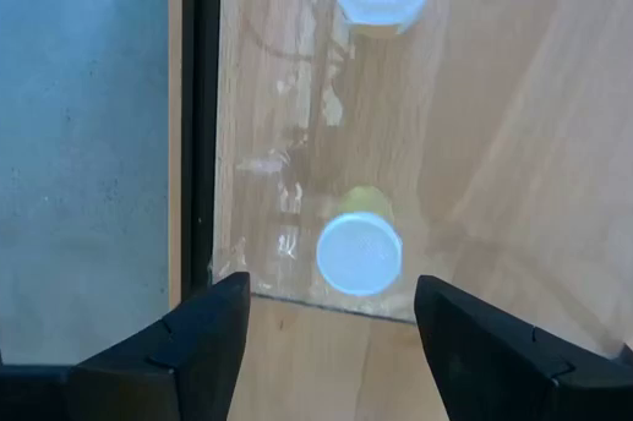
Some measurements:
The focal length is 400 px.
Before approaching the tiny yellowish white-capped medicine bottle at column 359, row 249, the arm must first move 8 mm right and 7 mm up.
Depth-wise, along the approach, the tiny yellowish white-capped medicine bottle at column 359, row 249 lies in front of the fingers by 13 mm.
